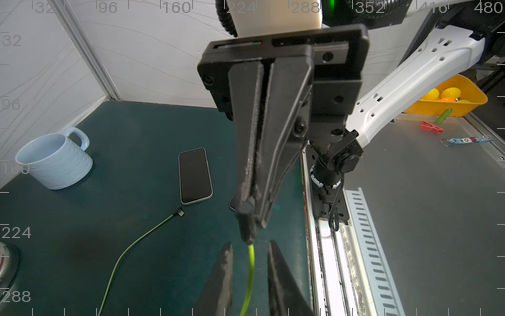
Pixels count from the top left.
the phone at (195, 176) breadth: 74 millimeters
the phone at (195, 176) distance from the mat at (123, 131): 305 millimeters
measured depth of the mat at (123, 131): 549 millimeters
